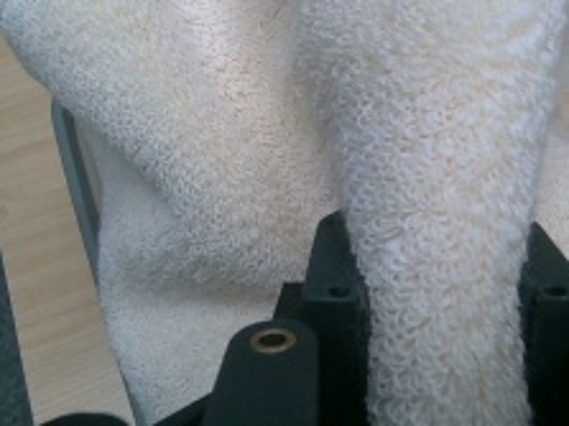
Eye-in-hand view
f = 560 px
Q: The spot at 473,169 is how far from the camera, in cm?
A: 8 centimeters
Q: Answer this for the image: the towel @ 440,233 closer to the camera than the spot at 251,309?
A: yes
